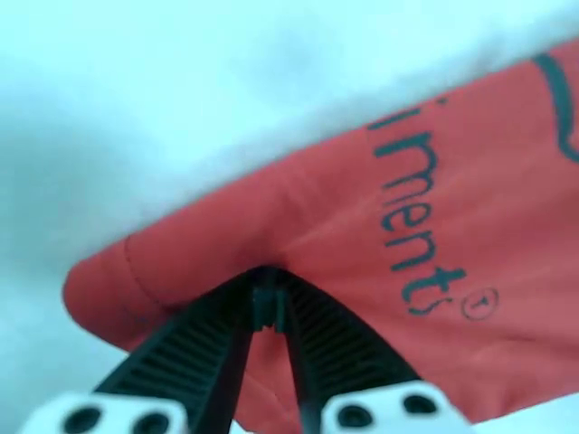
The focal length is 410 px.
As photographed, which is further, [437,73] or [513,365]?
[513,365]

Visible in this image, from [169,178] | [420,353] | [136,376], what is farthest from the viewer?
[420,353]

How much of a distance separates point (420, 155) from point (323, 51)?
3.9cm

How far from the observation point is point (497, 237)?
0.129 m

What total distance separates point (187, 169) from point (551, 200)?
107mm

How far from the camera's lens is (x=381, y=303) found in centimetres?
13.9

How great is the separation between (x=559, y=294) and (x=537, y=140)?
64mm

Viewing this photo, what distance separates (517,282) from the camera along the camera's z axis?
14.0cm

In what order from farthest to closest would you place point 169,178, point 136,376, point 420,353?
point 420,353 → point 169,178 → point 136,376

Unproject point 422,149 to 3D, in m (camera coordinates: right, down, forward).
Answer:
(0.037, -0.018, 0.112)

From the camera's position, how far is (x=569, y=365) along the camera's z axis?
16.3 centimetres

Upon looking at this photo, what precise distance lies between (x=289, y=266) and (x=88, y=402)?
6.7cm

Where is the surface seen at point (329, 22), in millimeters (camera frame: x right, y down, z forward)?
(9, -43, 92)

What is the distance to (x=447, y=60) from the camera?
0.326 ft

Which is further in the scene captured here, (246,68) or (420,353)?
(420,353)

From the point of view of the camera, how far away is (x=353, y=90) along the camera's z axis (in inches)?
3.99

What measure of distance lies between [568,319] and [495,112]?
0.092 meters

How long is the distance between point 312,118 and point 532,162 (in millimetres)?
65

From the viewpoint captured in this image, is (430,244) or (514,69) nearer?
(514,69)

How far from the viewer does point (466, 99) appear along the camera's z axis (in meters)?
0.105

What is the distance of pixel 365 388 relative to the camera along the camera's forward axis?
82 mm

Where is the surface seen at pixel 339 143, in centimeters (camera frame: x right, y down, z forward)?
(1.4, -2.0, 11.0)

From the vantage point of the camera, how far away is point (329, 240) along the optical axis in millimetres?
125
